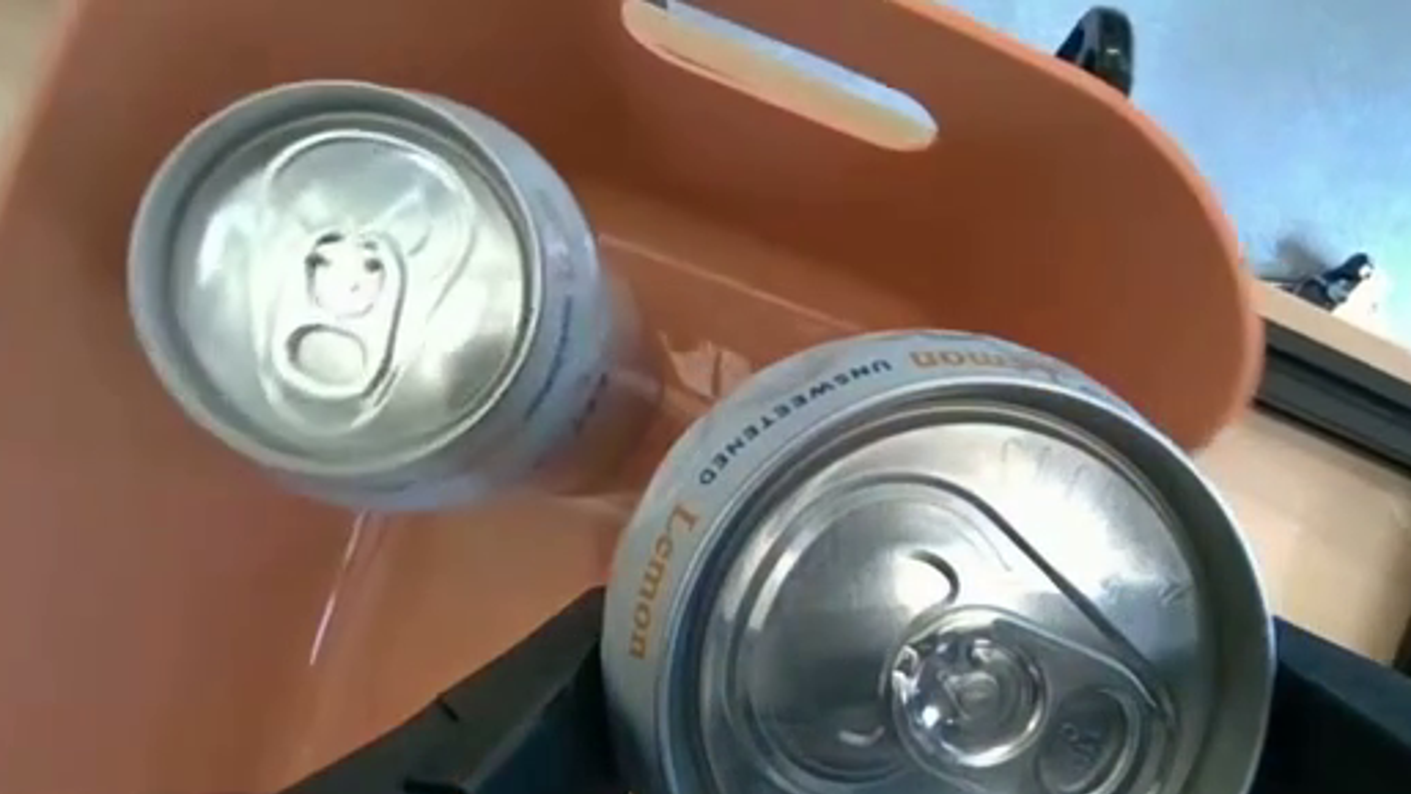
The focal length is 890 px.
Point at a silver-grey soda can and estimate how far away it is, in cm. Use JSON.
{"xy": [937, 619], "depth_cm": 7.8}
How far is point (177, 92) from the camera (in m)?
0.131
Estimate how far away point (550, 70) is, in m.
0.180
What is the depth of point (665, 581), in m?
0.077
